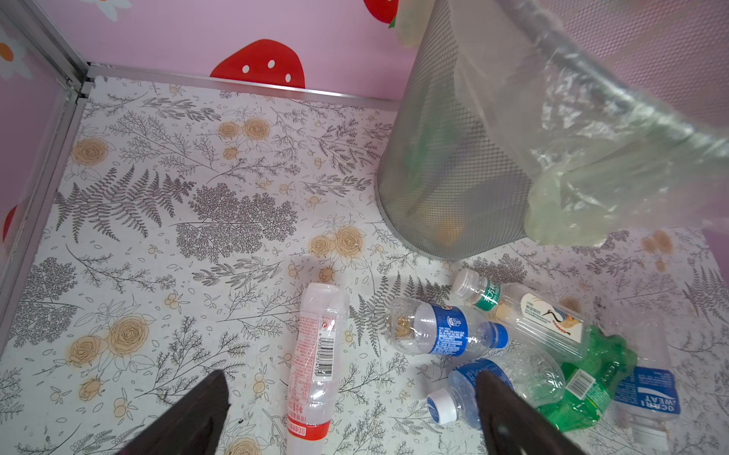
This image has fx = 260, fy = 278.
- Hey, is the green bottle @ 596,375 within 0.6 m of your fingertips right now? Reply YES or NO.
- YES
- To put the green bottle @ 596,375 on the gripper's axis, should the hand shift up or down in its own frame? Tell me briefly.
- It's down in the gripper's frame.
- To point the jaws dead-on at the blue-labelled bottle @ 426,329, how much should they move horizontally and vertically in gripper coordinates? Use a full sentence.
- The gripper should go 0.085 m to the right and 0.128 m down.
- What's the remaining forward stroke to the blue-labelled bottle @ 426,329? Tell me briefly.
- 0.154 m in the pointing direction.
